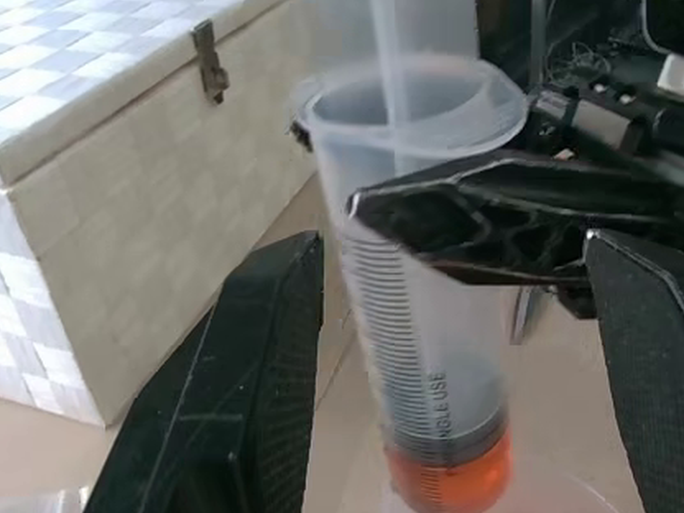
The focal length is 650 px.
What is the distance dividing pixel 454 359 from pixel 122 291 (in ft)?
0.794

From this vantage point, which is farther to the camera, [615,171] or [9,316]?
[9,316]

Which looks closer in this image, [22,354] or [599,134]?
[599,134]

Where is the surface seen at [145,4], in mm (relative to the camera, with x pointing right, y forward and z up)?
(-119, 397, 155)

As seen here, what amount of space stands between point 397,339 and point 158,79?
245 mm

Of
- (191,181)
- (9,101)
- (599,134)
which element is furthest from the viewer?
(191,181)

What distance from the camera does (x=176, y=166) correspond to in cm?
36.8

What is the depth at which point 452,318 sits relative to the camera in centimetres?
14.2

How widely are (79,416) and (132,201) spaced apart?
117 millimetres

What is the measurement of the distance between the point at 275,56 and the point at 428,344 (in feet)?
1.115

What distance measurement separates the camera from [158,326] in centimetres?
38.0

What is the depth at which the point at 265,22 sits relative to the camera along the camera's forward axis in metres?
0.420

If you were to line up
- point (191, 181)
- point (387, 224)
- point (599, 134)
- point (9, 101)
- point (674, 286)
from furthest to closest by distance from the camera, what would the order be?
point (191, 181) > point (9, 101) > point (599, 134) > point (387, 224) > point (674, 286)

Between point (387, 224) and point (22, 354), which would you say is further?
point (22, 354)

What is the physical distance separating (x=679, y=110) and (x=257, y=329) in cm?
11.1

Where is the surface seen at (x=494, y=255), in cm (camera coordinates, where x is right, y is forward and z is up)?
(2.8, 11.8, 0.0)

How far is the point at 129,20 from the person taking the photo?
0.376 metres

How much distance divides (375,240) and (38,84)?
9.58 inches

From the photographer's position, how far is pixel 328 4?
11.6cm

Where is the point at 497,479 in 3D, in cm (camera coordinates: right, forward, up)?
(4.3, 18.0, -6.1)

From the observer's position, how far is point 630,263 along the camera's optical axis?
0.091m

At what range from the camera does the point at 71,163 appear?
11.65 inches

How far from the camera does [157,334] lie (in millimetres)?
380
